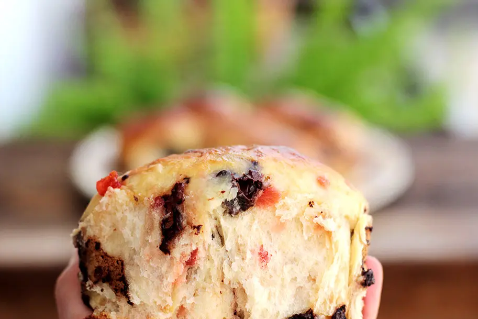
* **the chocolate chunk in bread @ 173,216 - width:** 6 mm
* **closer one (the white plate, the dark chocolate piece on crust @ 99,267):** The dark chocolate piece on crust
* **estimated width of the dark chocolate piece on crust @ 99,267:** 14 mm
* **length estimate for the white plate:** 232 mm
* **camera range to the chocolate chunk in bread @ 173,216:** 260 mm
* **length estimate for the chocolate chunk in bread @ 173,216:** 22 mm
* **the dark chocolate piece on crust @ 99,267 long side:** 28 mm
